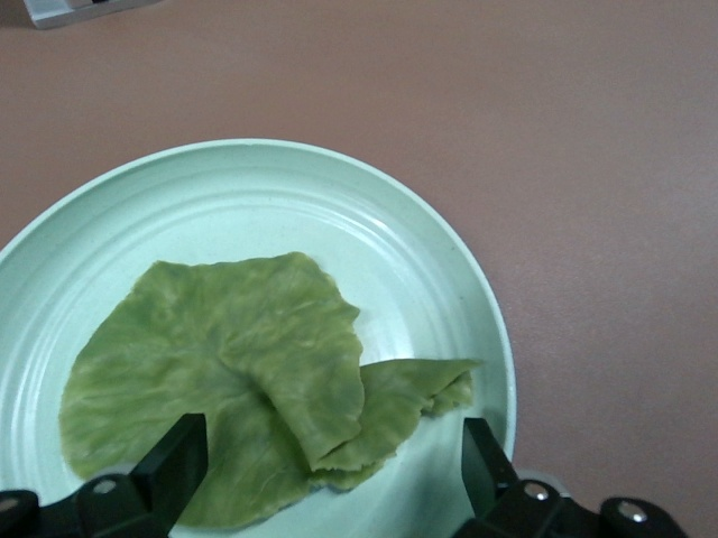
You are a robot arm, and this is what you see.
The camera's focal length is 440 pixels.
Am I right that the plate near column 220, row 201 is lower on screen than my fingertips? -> no
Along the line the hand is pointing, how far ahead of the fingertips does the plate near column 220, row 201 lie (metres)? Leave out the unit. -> 0.041
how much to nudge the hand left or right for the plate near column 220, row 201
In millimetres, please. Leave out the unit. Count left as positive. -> 54
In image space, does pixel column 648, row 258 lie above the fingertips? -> yes
